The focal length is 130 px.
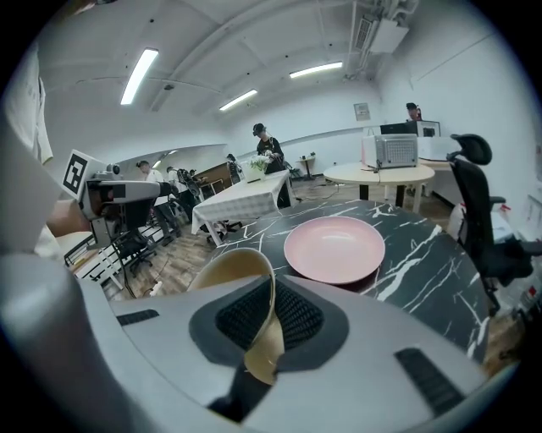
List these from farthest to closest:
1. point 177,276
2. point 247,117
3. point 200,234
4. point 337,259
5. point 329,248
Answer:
point 247,117, point 200,234, point 177,276, point 329,248, point 337,259

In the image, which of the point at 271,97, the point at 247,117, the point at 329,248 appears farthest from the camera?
the point at 247,117

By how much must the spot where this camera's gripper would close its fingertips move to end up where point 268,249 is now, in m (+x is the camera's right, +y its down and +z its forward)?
(-0.004, 0.058, 0.285)

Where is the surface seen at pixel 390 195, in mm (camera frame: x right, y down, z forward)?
(2128, -337, 1810)

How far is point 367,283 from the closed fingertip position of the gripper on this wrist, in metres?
0.24

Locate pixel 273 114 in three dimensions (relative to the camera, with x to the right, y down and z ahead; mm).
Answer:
(56, -3426, 3742)

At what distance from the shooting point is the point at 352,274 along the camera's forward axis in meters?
0.22

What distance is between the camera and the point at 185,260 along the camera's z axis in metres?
1.68

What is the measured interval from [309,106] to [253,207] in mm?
4240

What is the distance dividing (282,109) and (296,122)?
2.186ft

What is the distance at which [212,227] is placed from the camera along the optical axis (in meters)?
1.27

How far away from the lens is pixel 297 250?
1.111 feet

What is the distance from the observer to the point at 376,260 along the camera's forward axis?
0.696 feet

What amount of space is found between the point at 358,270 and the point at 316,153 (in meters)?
4.53

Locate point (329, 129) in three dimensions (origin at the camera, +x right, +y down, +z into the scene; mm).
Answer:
(1804, -2664, 3404)

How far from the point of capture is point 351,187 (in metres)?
2.65

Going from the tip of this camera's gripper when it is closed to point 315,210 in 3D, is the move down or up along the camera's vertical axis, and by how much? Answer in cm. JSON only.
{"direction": "up", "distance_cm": 7.2}

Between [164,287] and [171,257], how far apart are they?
760 mm

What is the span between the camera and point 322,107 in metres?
3.13

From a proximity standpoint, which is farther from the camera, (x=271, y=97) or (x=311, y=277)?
(x=271, y=97)

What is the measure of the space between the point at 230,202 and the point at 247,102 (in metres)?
4.69

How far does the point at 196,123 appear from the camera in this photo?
3.51 metres

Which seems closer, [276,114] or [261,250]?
[261,250]

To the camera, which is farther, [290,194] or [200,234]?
[200,234]

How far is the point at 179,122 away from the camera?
9.730 feet

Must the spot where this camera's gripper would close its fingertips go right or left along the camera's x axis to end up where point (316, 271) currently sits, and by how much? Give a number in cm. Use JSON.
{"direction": "right", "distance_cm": 10.5}

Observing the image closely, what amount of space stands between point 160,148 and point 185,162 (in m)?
1.86
